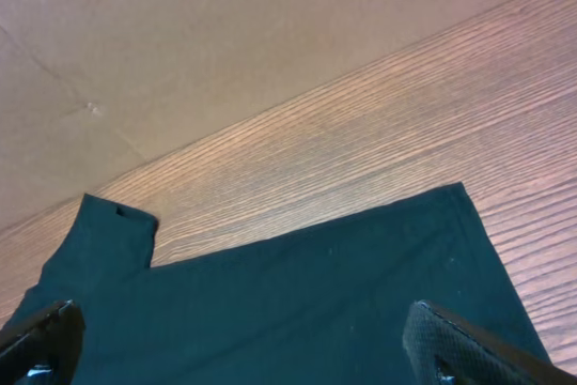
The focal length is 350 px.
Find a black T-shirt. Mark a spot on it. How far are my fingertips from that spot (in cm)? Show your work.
Where the fingertips would meet: at (242, 318), depth ~ 9.5 cm
Black T-shirt: at (279, 310), depth ~ 36.5 cm
Ahead = object depth - fingertip depth = 36.5 - 9.5 = 27.0 cm
Right of the fingertips ~ 3.8 cm
Down from the fingertips ~ 9.1 cm
Total distance = sqrt(ahead**2 + right**2 + down**2) = sqrt(27.0**2 + 3.8**2 + 9.1**2) = 28.7 cm
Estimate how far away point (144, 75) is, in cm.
42.2
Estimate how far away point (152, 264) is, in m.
0.45
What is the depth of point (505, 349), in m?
0.07
